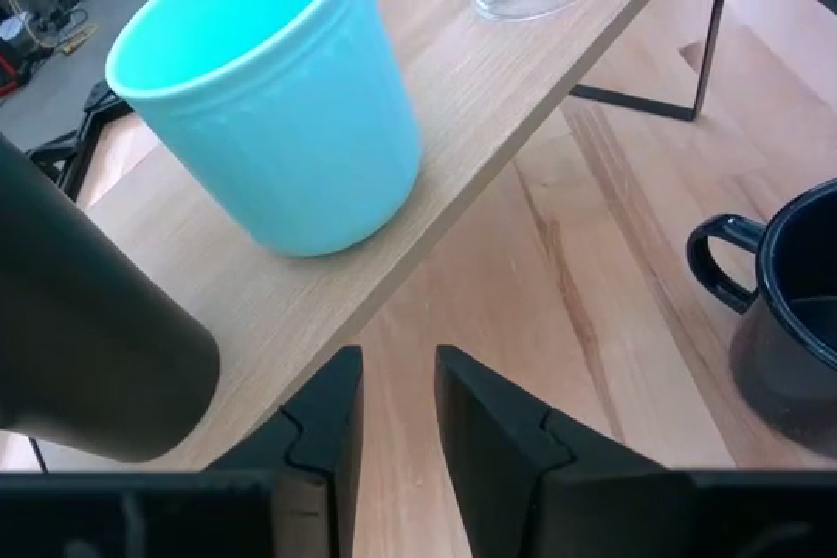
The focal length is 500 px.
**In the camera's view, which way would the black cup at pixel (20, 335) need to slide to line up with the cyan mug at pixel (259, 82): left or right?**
right

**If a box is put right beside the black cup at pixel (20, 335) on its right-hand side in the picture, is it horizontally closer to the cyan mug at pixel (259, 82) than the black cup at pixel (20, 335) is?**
yes

